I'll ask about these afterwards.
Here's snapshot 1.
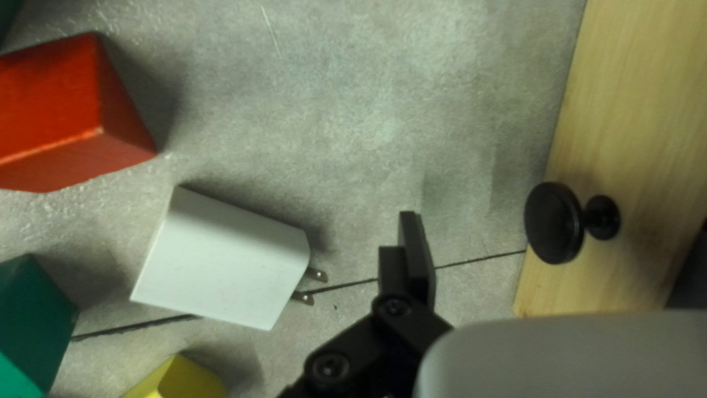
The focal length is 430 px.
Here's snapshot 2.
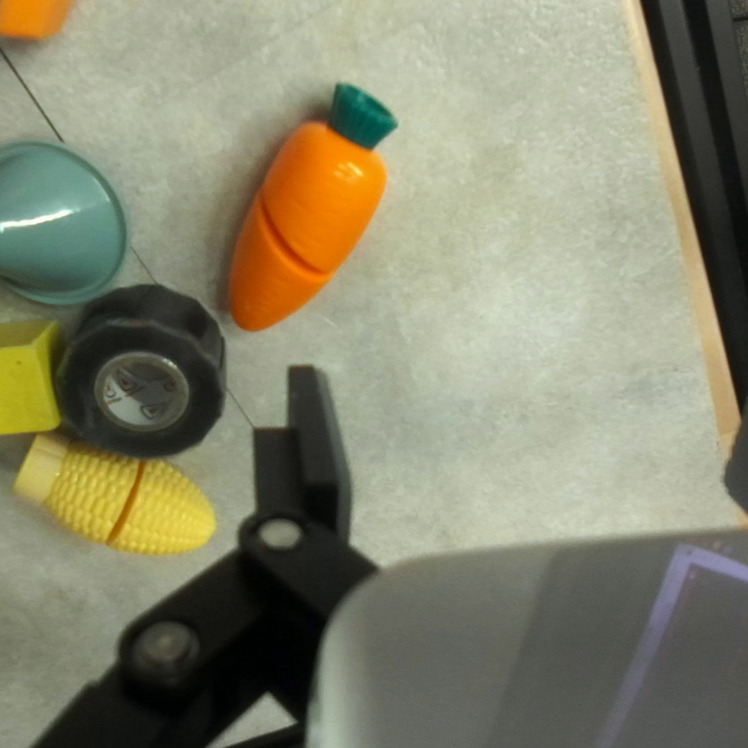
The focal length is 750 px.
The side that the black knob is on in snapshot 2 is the left.
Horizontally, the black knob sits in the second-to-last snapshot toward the right.
